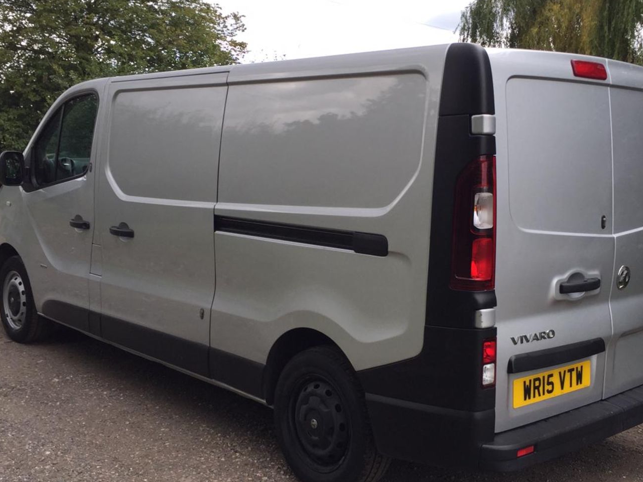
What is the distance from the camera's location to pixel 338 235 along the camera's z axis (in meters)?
3.67

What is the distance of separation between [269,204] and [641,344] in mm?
2047

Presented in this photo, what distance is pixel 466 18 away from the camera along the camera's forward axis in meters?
22.2

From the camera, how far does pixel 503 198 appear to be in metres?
3.24

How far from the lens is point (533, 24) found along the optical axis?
20704mm

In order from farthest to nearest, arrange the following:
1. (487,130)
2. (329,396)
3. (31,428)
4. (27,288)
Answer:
(27,288) → (31,428) → (329,396) → (487,130)

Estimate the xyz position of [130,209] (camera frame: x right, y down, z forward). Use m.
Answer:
(-1.23, -0.20, 5.16)

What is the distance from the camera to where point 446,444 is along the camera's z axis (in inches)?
129

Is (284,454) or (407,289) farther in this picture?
(284,454)

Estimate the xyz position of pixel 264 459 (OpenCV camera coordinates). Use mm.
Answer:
(-315, 1217, 4333)

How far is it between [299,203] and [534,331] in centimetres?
131

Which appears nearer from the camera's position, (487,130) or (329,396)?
(487,130)

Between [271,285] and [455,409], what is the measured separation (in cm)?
128

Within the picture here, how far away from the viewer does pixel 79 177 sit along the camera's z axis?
225 inches

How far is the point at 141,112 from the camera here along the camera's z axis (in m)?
5.14

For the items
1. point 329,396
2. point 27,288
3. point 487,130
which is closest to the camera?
point 487,130

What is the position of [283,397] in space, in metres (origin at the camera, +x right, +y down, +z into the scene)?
(-0.19, 0.81, 4.04)

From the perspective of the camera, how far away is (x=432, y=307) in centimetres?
326

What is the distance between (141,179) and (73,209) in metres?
0.99

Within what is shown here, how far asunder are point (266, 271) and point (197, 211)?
0.72 meters

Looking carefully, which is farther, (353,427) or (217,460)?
(217,460)

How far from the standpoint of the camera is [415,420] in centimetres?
336

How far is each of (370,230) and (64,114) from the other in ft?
11.3
